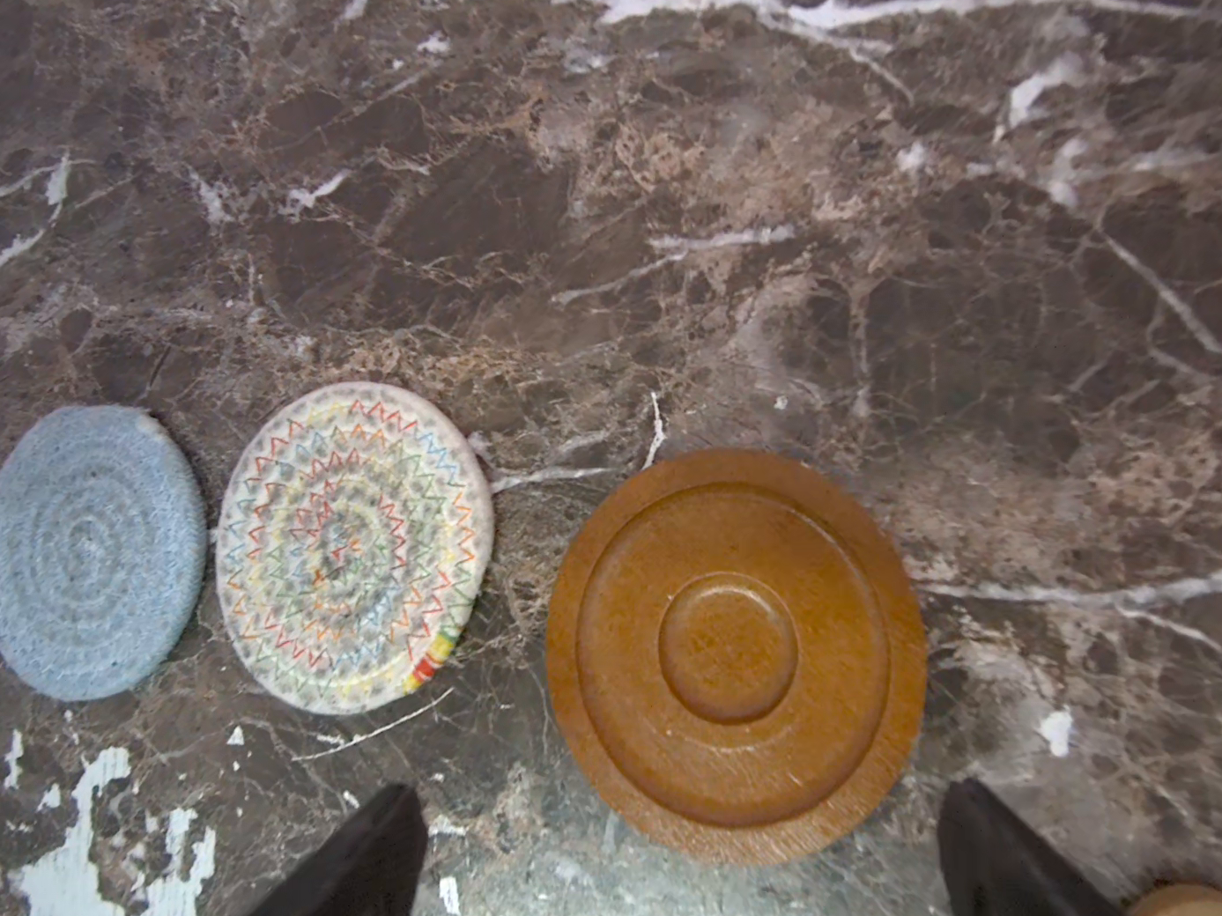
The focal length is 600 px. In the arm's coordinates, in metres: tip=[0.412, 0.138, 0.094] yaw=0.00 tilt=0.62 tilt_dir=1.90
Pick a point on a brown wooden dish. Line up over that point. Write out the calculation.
Brown wooden dish: at (738, 653)
Spot straight below the gripper: (730, 695)
Error right in the image ~ 0.002 m
Error up in the image ~ 0.011 m
Image right, in the arm's axes = (cos(yaw), sin(yaw)) = (cos(0.00), sin(0.00)) = (1.000, 0.000)
Image up, in the arm's axes = (-sin(yaw), cos(yaw)) = (0.000, 1.000)
Move = error right * image right + error up * image up = 0.002 * (1.000, 0.000) + 0.011 * (0.000, 1.000) = (0.002, 0.011) m
Target = tip + move = (0.412, 0.138) + (0.002, 0.011) = (0.414, 0.149) m
Length of the move = sqrt(0.002**2 + 0.011**2) = 0.011 m
Already lined up (within 0.02 m)? 0.011 < 0.02, so yes
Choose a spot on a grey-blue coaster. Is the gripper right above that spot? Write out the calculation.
Grey-blue coaster: at (92, 552)
Spot straight below the gripper: (730, 695)
Error right in the image ~ -0.243 m
Error up in the image ~ 0.038 m
Image right, in the arm's axes = (cos(yaw), sin(yaw)) = (cos(0.00), sin(0.00)) = (1.000, 0.000)
Image up, in the arm's axes = (-sin(yaw), cos(yaw)) = (0.000, 1.000)
Move = error right * image right + error up * image up = -0.243 * (1.000, 0.000) + 0.038 * (0.000, 1.000) = (-0.243, 0.038) m
Target = tip + move = (0.412, 0.138) + (-0.243, 0.038) = (0.169, 0.176) m
Length of the move = sqrt((-0.243)**2 + 0.038**2) = 0.246 m
Lined up (within 0.02 m)? 0.246 >= 0.02, so no
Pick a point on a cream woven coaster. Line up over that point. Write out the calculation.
Cream woven coaster: at (353, 548)
Spot straight below the gripper: (730, 695)
Error right in the image ~ -0.129 m
Error up in the image ~ 0.039 m
Image right, in the arm's axes = (cos(yaw), sin(yaw)) = (cos(0.00), sin(0.00)) = (1.000, 0.000)
Image up, in the arm's axes = (-sin(yaw), cos(yaw)) = (0.000, 1.000)
Move = error right * image right + error up * image up = -0.129 * (1.000, 0.000) + 0.039 * (0.000, 1.000) = (-0.129, 0.039) m
Target = tip + move = (0.412, 0.138) + (-0.129, 0.039) = (0.283, 0.177) m
Length of the move = sqrt((-0.129)**2 + 0.039**2) = 0.135 m
Already lined up (within 0.02 m)? 0.135 >= 0.02, so no
